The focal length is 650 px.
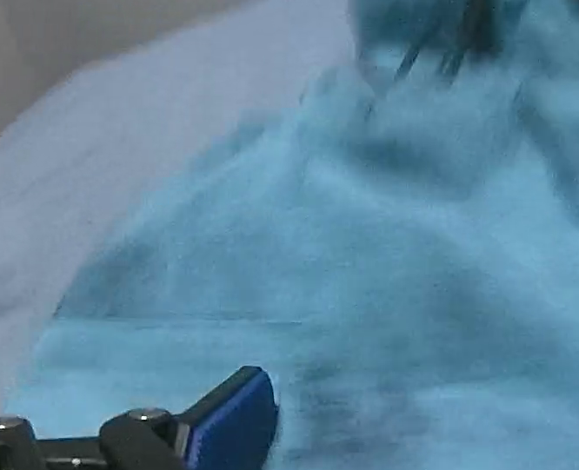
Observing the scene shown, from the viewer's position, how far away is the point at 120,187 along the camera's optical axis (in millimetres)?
446

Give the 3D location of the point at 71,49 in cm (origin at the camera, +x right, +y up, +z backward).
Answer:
(-84.5, 67.8, -230.4)

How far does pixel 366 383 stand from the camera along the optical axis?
0.664 feet

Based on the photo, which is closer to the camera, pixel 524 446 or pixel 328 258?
pixel 524 446

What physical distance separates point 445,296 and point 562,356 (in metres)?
0.049

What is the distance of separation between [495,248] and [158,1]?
2.135 m

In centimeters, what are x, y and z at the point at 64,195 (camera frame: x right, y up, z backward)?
(-17.7, 3.0, -48.9)

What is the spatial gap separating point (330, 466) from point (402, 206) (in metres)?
0.122

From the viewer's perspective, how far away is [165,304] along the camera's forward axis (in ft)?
0.928

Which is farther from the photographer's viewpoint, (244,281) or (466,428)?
(244,281)

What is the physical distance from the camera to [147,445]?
0.096 metres

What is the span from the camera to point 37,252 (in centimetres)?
41.7

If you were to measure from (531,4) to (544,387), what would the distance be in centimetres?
24.1

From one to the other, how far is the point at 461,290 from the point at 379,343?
33 millimetres

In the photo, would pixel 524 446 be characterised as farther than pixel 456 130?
No

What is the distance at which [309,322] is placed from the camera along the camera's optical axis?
0.773 feet

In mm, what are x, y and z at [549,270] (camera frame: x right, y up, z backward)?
(86, -12, -205)

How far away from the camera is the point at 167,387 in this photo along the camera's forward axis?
0.237 m

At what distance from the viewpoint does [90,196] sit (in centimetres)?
46.1

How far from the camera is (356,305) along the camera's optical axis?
0.759 feet

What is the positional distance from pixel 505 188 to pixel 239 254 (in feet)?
0.379
